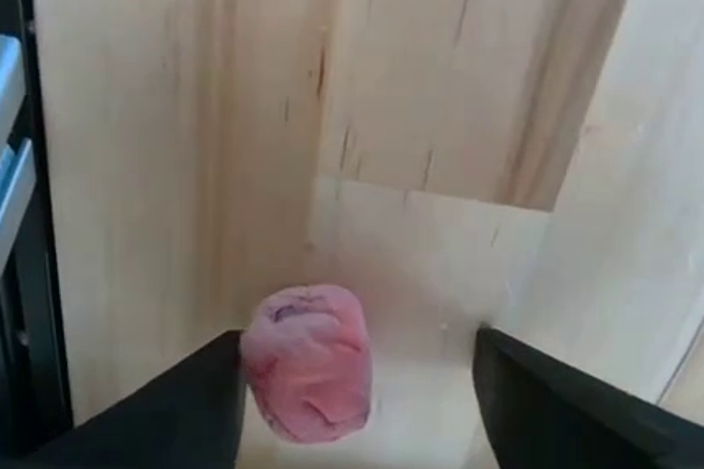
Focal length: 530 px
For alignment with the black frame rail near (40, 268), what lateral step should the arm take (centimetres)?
6.7 to the left
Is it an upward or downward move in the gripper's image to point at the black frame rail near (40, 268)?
up
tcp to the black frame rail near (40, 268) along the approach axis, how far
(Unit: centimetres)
0.6
